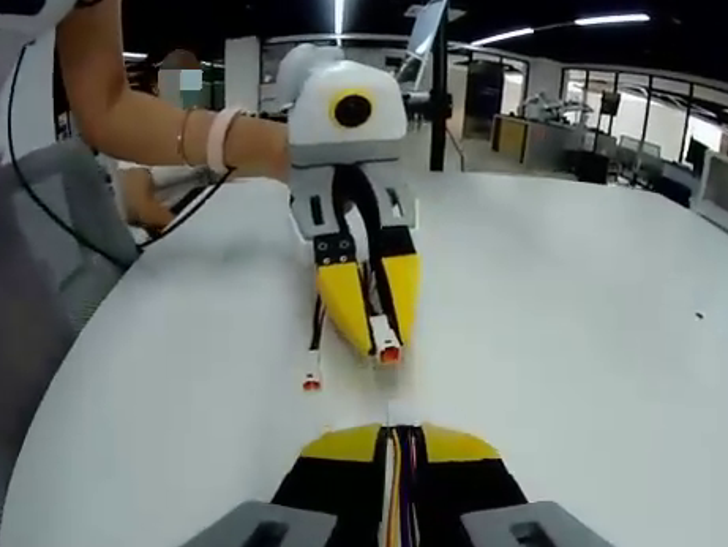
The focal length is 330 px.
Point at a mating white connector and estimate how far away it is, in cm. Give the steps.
Pixel: (387, 345)
Opposite edges: (379, 314), (390, 362)
Span in the image = √((390 - 379)² + (362 - 314)²) = 49 px
Real span ≈ 2.5 cm
Depth = focal length · real span / span in the image = 330 · 2.5 / 49 = 16.8 cm
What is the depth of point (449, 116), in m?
0.706
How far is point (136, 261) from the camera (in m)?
0.296
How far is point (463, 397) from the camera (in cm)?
17.8
